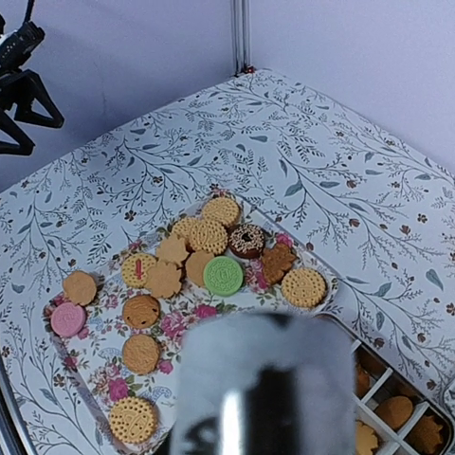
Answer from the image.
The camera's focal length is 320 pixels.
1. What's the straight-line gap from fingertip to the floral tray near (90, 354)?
Approximately 286mm
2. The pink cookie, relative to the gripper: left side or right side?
Left
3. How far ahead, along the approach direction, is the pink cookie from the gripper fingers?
Approximately 189mm
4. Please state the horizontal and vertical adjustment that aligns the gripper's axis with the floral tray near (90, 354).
170mm left; 170mm down
